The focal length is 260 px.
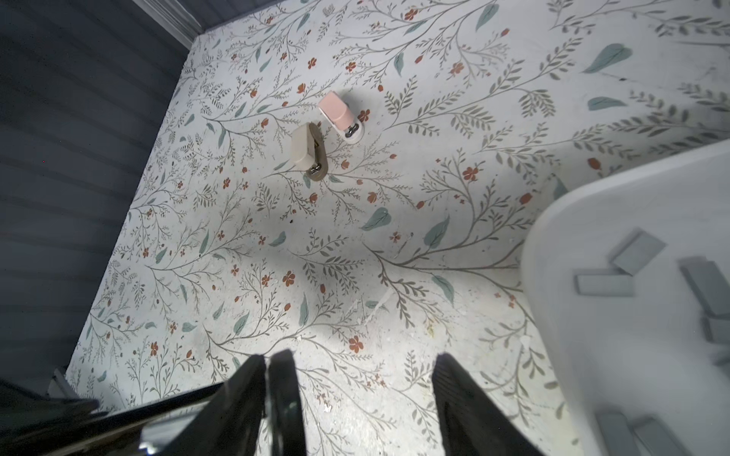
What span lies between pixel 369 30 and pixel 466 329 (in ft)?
1.156

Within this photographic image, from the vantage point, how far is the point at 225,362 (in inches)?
12.05

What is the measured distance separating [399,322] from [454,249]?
78 mm

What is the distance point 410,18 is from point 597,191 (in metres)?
0.286

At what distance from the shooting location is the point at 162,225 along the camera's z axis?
44.8 centimetres

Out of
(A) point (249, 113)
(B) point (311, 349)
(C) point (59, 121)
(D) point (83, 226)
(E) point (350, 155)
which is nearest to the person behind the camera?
(B) point (311, 349)

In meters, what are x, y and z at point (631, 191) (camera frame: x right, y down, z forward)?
(0.153, -0.016, 0.139)

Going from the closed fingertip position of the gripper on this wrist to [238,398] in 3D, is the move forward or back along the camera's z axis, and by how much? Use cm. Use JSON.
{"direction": "back", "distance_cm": 2.5}

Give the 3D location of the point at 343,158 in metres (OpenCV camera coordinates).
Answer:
(-0.010, -0.071, 0.305)

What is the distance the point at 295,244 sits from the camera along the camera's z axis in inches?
11.97

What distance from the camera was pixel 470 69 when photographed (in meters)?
0.259

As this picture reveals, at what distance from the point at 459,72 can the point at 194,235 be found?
41.7 centimetres

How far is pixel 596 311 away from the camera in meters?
0.168

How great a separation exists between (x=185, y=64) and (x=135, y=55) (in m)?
0.094

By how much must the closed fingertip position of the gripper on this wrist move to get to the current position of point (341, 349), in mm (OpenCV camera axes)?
(-9, 64, 151)

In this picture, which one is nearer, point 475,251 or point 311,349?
point 475,251

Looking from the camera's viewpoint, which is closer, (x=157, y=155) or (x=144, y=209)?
(x=144, y=209)

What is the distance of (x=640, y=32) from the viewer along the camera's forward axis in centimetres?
20.0

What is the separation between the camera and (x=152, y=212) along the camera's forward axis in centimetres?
47.7

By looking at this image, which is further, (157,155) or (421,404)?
(157,155)

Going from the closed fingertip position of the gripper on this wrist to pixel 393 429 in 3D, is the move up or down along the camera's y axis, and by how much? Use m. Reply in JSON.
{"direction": "down", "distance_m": 0.108}

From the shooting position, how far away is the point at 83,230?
1.662 feet

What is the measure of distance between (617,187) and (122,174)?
76.3 centimetres

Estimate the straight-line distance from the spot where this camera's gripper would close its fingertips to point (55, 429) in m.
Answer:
0.106

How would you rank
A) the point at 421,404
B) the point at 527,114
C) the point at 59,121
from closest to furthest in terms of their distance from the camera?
1. the point at 421,404
2. the point at 527,114
3. the point at 59,121

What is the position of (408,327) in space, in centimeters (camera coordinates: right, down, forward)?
(5.0, 8.6, 22.3)

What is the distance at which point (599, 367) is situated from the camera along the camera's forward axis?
161 millimetres
